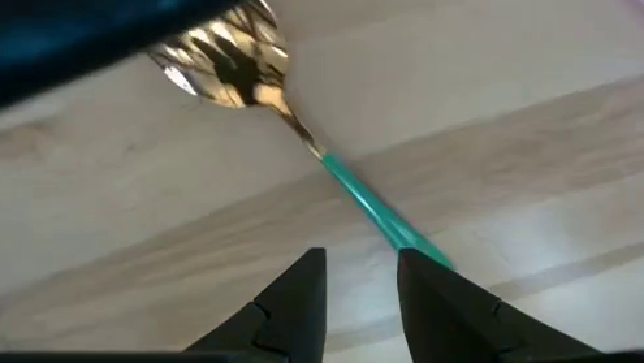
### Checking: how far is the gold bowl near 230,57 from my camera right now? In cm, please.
I'd say 13.2 cm.

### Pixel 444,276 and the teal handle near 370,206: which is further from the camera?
That's the teal handle near 370,206.

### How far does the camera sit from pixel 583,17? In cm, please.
14.7 cm or so.

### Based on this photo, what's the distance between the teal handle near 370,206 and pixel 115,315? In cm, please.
Around 12.0 cm.

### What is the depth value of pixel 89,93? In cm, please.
Pixel 89,93 sits about 13.3 cm away.

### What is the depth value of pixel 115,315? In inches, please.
I'd estimate 7.1 in.

